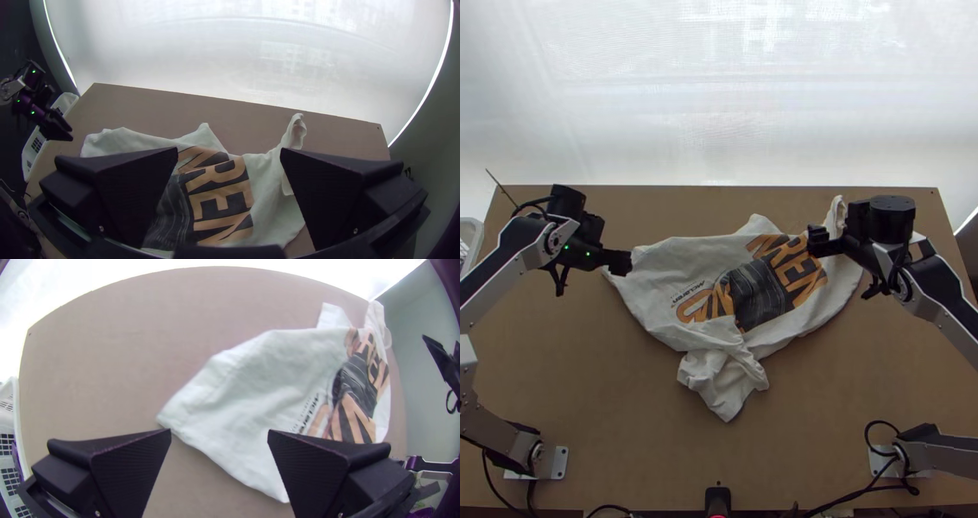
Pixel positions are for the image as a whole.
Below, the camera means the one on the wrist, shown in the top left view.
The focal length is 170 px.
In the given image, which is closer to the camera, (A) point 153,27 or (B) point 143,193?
(B) point 143,193

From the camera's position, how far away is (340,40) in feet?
1.145

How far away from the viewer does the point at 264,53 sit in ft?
1.443

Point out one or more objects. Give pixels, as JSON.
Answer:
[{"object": "printed cloth", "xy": [264, 210]}]

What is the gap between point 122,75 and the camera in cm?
60.7

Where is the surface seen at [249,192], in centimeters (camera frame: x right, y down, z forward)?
(3.1, 13.2, 23.9)

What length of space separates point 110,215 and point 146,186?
0.085ft

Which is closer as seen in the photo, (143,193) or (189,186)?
(143,193)

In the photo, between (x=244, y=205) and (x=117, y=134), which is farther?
(x=117, y=134)

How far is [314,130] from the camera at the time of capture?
1.201 ft

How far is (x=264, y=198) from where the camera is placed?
0.731 ft

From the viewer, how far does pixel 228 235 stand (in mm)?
194

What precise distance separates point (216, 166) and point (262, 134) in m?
0.149

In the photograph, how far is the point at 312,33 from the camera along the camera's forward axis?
0.367 m

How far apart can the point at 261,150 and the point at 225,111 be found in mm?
145

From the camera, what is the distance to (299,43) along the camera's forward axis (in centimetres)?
39.4

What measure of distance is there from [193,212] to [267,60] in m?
0.416

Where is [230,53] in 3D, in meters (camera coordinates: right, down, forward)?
(-0.001, -0.166, 0.462)
